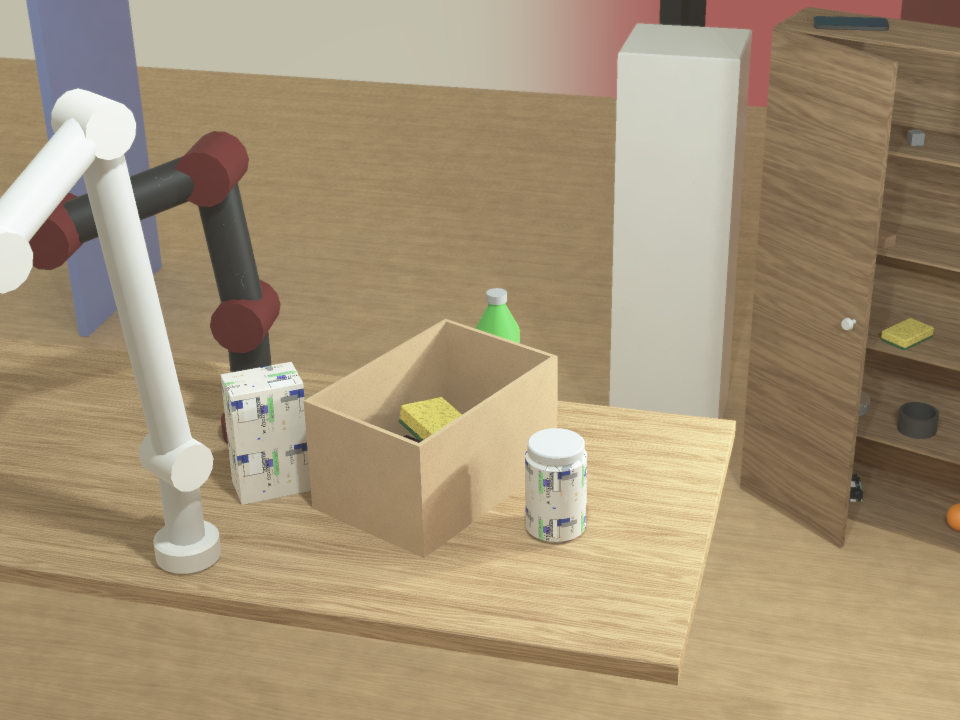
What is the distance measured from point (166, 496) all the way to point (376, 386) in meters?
0.348

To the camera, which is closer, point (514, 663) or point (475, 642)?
point (475, 642)

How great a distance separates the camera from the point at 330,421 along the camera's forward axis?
6.667 feet

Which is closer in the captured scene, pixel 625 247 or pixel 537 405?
pixel 537 405

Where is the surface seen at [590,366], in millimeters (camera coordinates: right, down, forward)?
(320, 19, 4474)

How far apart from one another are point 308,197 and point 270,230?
0.318 metres

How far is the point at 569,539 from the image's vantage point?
2.041 m

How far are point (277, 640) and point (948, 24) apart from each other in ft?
14.444

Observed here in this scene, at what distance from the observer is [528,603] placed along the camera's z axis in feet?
6.336

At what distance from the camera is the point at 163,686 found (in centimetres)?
325.6

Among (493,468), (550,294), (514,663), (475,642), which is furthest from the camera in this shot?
(550,294)

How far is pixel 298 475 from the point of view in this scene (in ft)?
7.053

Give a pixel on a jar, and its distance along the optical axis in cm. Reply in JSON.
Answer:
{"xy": [555, 485], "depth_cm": 199.7}

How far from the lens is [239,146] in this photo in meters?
2.128

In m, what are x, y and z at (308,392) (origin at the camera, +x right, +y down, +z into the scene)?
(-0.268, 0.051, 2.420)

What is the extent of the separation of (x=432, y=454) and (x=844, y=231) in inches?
65.29

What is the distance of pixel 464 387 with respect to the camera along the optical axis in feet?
7.481

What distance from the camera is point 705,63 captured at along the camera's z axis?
3621 millimetres
